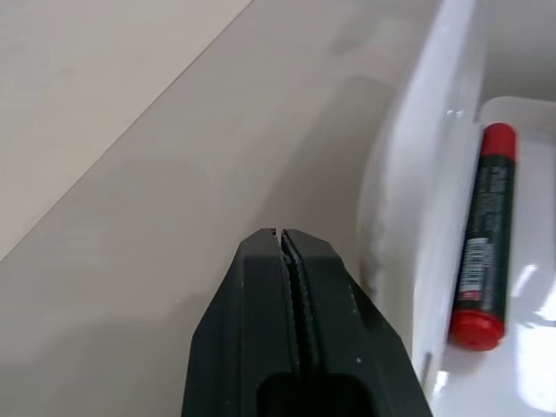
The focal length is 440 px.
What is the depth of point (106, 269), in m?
0.171
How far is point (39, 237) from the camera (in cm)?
18.5
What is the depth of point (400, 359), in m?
0.063
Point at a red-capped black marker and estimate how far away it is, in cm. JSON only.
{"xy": [477, 324], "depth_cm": 13.2}
